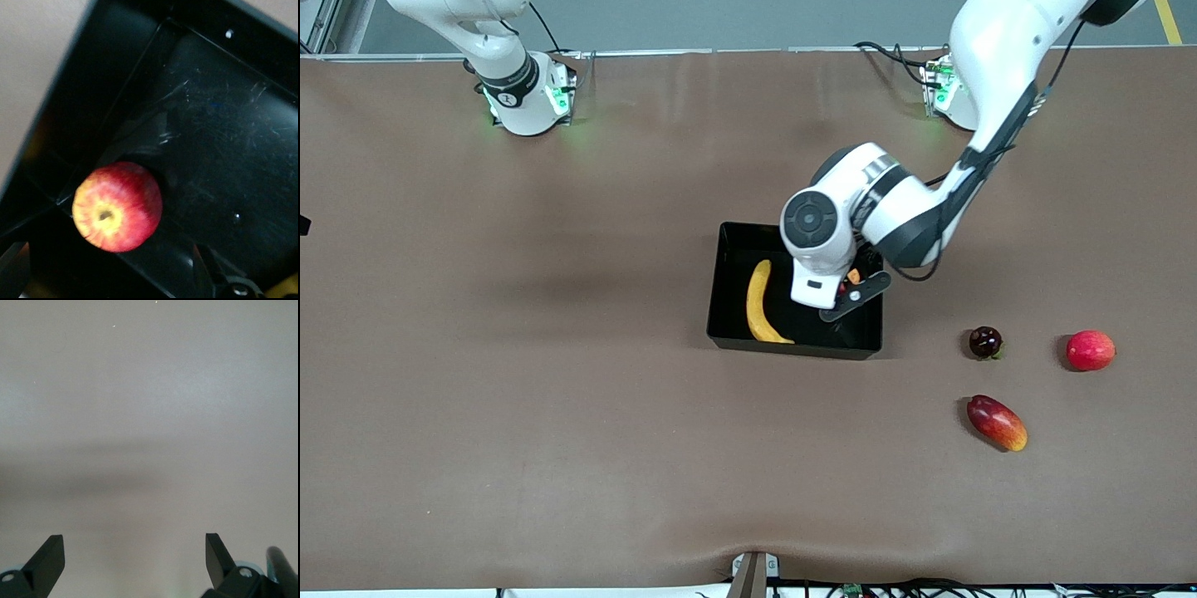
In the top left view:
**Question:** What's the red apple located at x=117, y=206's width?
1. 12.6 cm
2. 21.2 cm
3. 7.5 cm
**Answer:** 3

